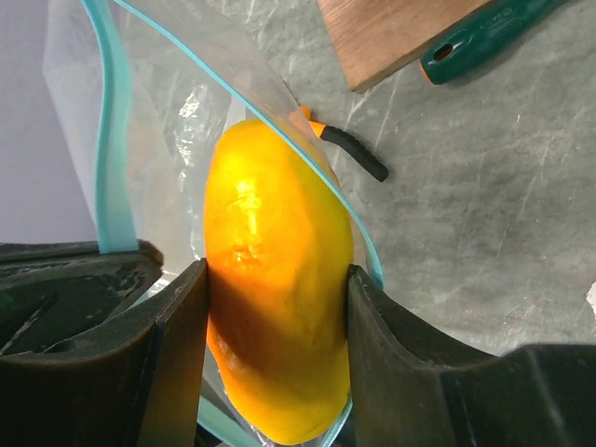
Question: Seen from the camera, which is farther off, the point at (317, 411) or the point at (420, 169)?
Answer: point at (420, 169)

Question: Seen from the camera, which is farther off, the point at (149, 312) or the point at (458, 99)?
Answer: point at (458, 99)

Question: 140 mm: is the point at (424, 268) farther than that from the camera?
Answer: yes

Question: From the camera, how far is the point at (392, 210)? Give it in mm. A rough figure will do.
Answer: 286

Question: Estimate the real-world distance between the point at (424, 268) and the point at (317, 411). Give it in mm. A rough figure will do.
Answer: 161

